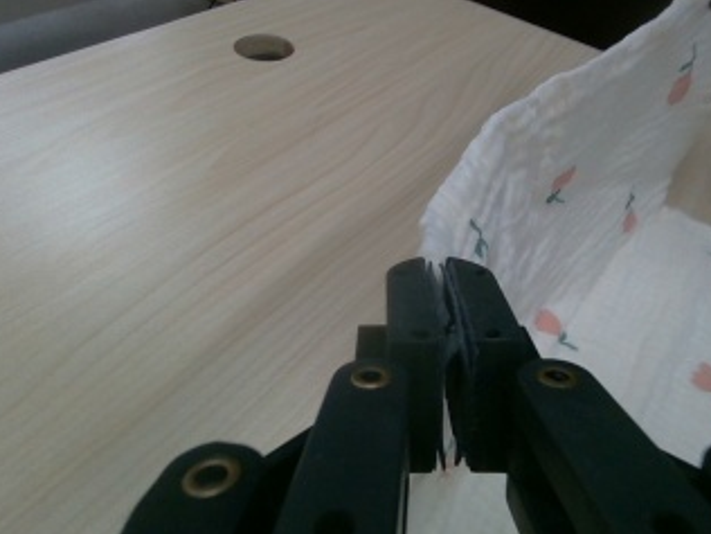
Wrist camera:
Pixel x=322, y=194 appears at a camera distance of 30 centimeters.
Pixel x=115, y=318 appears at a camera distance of 23 centimeters.
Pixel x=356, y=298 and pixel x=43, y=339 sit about 14 centimeters from each other.
